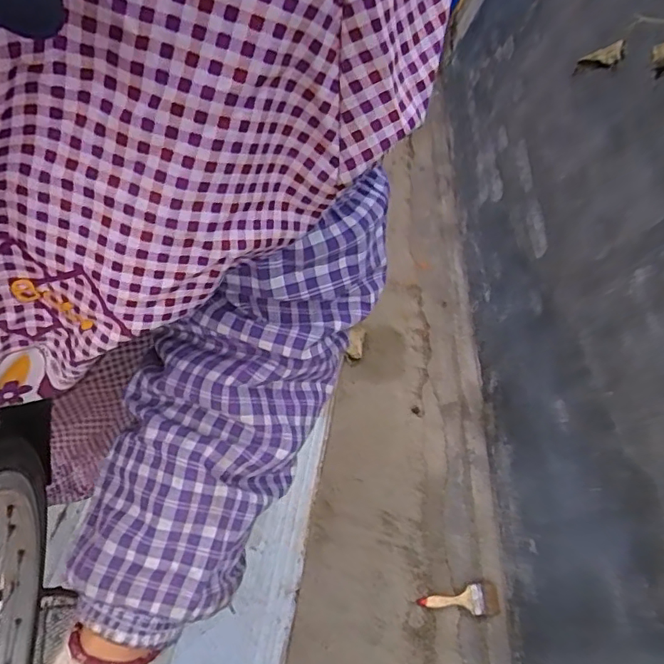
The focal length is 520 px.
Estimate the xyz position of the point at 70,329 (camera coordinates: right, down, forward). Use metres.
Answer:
(-0.121, -0.001, 0.242)

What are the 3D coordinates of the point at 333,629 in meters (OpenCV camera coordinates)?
(0.002, 0.651, 1.146)

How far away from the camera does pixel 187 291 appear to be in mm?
223

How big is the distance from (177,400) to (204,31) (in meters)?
0.218

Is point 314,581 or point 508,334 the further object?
point 508,334

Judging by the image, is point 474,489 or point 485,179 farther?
point 485,179

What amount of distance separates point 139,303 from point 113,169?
5.5cm

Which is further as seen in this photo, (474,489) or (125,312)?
(474,489)

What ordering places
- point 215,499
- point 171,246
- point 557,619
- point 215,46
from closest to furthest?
point 215,46
point 171,246
point 215,499
point 557,619

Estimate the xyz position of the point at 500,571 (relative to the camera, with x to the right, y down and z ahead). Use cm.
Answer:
(40.5, 57.6, 125.7)

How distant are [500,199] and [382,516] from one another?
1042mm

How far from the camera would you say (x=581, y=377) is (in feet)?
3.844

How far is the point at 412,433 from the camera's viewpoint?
150.4 centimetres

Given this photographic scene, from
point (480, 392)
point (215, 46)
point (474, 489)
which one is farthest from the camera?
point (480, 392)

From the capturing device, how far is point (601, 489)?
105.1cm

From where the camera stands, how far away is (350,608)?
46.43 inches

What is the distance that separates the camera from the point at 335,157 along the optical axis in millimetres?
210

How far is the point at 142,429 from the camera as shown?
0.307m

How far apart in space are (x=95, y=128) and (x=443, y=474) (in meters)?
1.383

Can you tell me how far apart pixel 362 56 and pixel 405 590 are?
4.232 ft

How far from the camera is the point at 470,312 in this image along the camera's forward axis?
5.435ft

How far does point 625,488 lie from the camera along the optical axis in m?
1.017

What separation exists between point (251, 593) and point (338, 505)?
0.966ft
